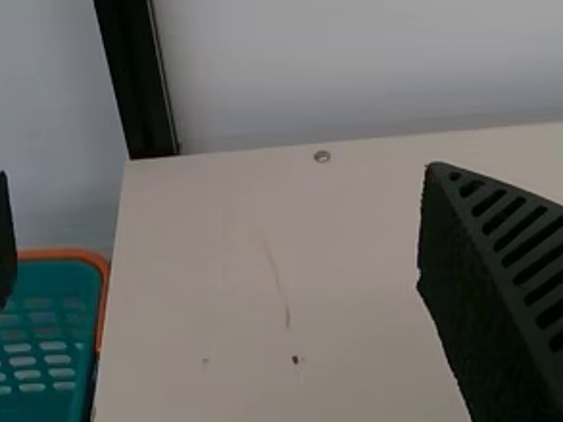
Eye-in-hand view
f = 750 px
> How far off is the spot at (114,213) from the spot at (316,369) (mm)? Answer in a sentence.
In the real scene, the spot at (316,369) and the spot at (114,213) are separated by 338 mm, point to point.
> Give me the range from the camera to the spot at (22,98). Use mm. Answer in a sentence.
By my estimate, the spot at (22,98) is 645 mm from the camera.
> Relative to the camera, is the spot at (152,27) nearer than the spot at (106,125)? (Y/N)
Y
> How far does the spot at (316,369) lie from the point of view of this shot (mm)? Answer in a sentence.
The camera is separated from the spot at (316,369) by 486 mm.
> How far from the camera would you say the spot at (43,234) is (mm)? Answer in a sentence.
In this image, the depth of the spot at (43,234) is roughly 759 mm.
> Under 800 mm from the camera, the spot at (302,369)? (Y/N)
Y
